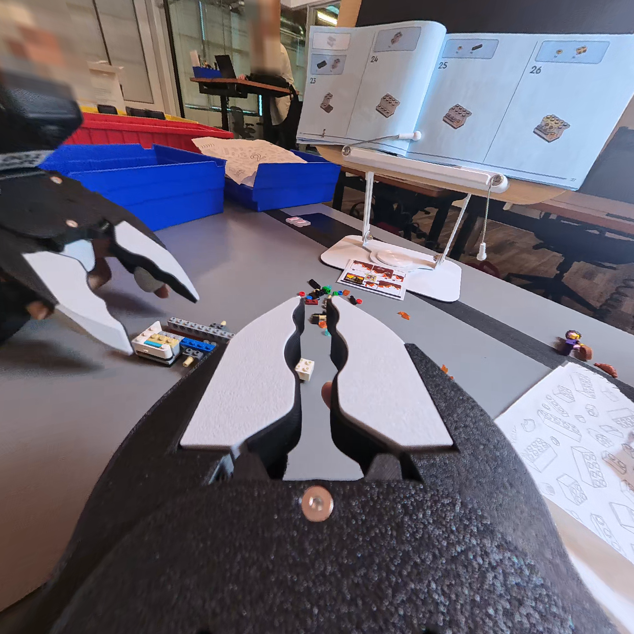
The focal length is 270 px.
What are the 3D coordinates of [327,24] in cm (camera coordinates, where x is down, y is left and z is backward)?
(-528.9, -18.8, -481.2)

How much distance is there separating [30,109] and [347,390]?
221 millimetres

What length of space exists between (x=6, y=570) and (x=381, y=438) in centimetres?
19.9

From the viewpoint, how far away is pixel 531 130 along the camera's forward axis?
0.925 ft

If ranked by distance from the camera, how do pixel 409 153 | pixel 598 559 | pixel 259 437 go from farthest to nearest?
pixel 409 153 > pixel 598 559 > pixel 259 437

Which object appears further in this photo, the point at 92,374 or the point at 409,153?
the point at 409,153

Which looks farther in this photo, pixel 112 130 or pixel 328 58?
pixel 112 130

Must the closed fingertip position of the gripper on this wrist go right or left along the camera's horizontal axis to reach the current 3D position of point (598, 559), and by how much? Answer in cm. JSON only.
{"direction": "right", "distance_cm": 15.3}

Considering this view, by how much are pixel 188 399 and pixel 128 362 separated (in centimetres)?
20.8

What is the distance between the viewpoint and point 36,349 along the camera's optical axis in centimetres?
23.3

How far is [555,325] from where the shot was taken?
0.369 metres

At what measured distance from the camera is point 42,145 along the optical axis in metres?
0.174

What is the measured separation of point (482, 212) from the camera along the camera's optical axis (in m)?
1.455

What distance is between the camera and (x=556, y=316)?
15.33 inches

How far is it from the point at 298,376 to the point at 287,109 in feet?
12.755

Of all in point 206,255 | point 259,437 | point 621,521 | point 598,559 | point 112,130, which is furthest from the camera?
point 112,130

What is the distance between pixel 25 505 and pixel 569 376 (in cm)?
43.6

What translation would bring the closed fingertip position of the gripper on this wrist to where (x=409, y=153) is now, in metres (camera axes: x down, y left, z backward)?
(-0.201, -0.119, -0.195)

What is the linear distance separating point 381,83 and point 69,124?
331 mm

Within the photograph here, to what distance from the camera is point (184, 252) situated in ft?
1.366

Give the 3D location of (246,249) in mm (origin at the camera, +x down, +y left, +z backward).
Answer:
(-114, 119, -449)

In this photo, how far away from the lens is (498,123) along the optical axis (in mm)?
292

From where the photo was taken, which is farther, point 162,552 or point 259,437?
point 259,437

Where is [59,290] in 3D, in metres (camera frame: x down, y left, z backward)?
(-0.019, 0.183, -0.189)

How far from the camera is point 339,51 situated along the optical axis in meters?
0.351

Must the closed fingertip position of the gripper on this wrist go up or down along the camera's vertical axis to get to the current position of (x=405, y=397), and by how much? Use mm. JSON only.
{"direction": "down", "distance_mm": 31}

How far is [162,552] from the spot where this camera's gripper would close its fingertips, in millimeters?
114
